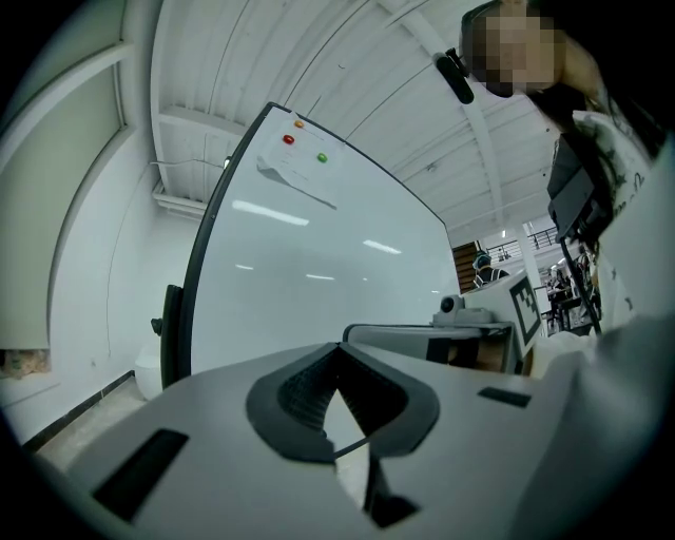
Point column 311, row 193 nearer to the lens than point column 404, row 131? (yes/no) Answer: yes
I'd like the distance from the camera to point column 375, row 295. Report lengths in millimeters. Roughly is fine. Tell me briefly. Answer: Roughly 369 millimetres from the viewpoint.
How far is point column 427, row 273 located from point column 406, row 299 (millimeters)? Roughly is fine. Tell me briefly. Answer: About 211 millimetres apart.
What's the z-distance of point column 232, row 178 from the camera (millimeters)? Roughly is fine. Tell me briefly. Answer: It's roughly 223 millimetres from the lens.
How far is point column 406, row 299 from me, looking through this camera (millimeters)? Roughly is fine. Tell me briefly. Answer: Point column 406, row 299 sits about 446 millimetres away.
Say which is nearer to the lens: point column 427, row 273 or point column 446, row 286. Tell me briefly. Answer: Point column 427, row 273, I think.
